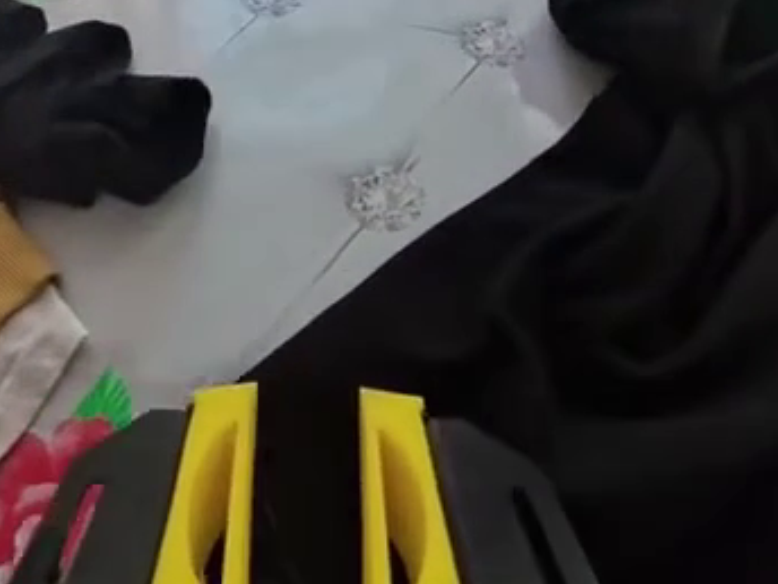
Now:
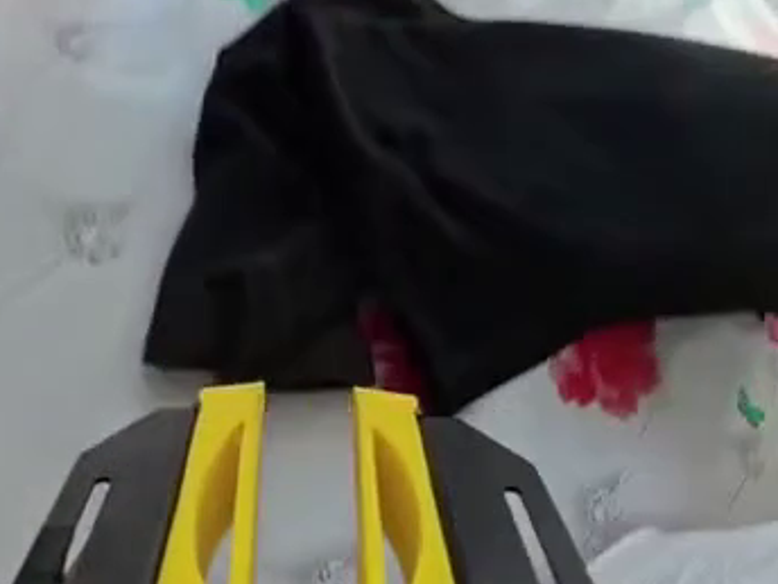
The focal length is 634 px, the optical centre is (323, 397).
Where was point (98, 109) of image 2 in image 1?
[326, 58]
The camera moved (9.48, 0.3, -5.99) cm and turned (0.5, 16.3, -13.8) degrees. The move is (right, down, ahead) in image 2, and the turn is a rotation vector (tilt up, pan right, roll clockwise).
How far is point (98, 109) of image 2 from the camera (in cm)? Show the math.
In image 1: (326, 58)
Lens distortion: too large to triangulate
Estimated depth: about 34.4 cm
